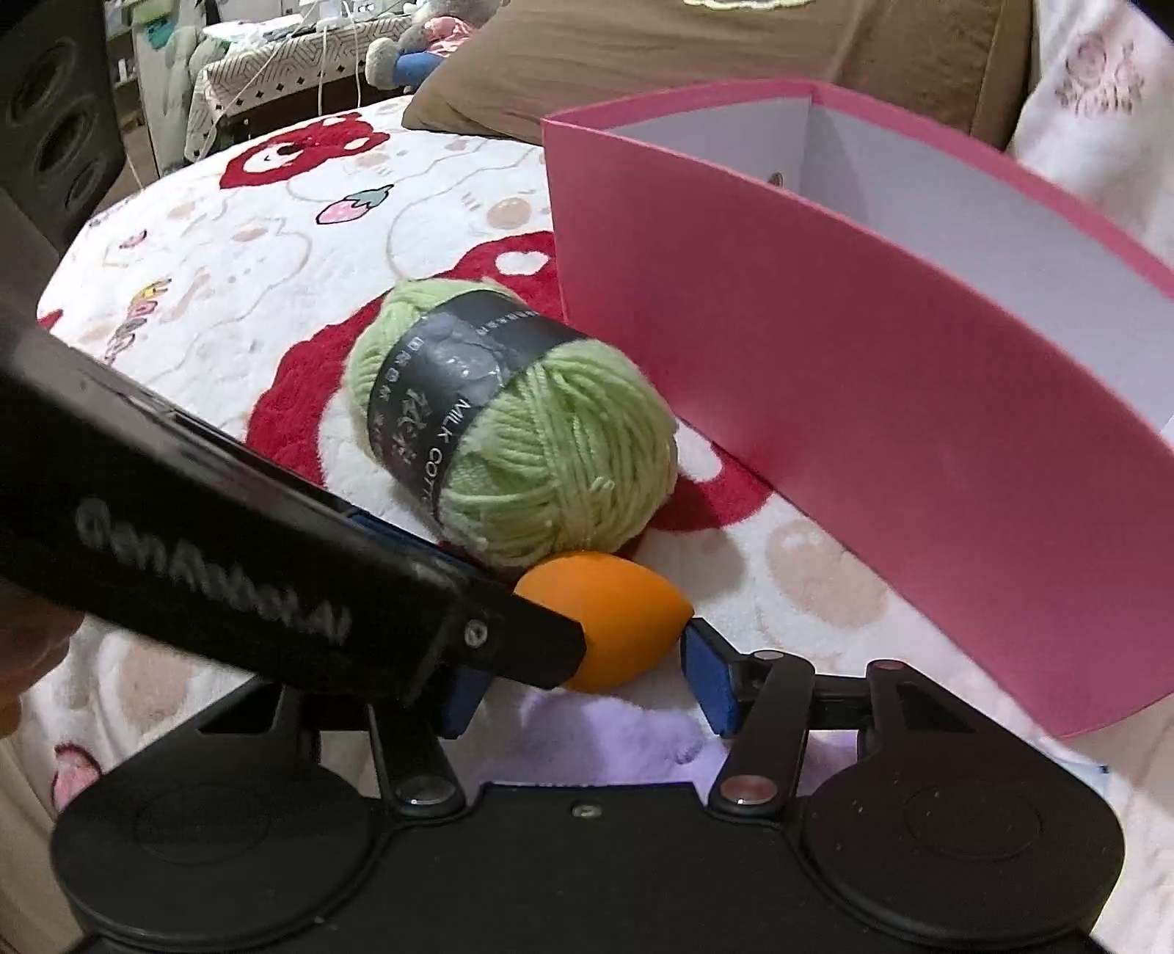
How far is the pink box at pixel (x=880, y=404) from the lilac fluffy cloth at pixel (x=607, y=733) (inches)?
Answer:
4.6 inches
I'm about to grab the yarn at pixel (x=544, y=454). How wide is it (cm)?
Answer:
7.1 centimetres
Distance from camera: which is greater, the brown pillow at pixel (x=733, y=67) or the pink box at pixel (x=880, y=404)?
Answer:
The brown pillow
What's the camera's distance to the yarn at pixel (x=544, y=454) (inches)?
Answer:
5.6 inches
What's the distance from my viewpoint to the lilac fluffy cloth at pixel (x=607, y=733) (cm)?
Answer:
13.9 centimetres
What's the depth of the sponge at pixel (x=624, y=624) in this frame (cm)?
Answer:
12.1 centimetres
